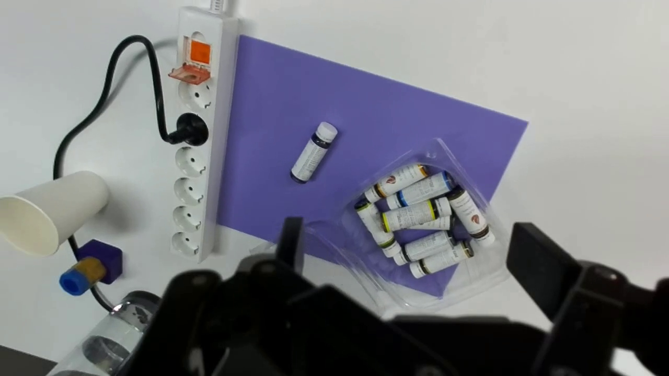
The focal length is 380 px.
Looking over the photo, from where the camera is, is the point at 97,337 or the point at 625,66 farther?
the point at 97,337

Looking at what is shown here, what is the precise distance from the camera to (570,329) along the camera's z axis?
84 millimetres

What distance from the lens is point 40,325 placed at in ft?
2.412

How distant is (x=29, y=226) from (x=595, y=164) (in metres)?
0.692

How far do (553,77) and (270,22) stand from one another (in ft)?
0.987

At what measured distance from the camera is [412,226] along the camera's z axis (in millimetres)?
451

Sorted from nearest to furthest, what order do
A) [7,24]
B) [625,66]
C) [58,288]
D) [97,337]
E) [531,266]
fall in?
[531,266] → [625,66] → [7,24] → [97,337] → [58,288]

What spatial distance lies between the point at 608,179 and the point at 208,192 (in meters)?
0.467

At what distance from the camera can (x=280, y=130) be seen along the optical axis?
0.467 meters

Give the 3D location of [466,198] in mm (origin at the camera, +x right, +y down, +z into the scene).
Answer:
(148, 10, 435)

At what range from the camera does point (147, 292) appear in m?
0.641

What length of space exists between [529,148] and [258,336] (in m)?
0.400

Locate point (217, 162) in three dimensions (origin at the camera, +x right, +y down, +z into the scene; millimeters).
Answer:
(-149, -35, 480)

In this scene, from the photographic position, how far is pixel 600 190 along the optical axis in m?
0.429

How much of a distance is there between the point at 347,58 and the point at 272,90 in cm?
9.6

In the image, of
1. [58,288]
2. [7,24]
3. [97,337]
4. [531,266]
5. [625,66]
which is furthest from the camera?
[58,288]

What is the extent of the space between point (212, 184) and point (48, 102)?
0.254 metres

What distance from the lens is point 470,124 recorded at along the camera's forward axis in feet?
1.391

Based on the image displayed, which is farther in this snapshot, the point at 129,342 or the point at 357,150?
the point at 129,342

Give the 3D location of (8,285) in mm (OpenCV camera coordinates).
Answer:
(-600, 176, 702)

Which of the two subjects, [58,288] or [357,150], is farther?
[58,288]

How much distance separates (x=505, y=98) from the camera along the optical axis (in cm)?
40.7

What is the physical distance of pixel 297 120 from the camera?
1.502 feet
